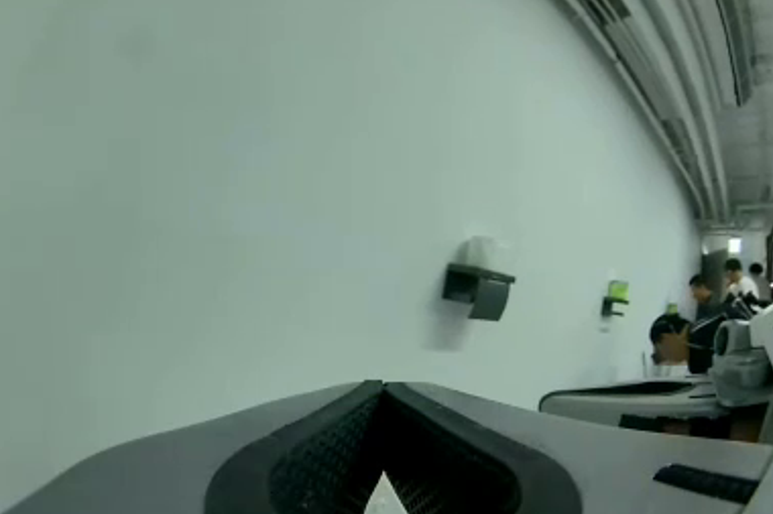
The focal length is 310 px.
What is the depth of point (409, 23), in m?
0.762
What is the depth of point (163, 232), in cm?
49.4
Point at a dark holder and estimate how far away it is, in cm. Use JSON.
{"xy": [479, 287], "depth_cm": 74.7}
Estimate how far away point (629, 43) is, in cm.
139.9
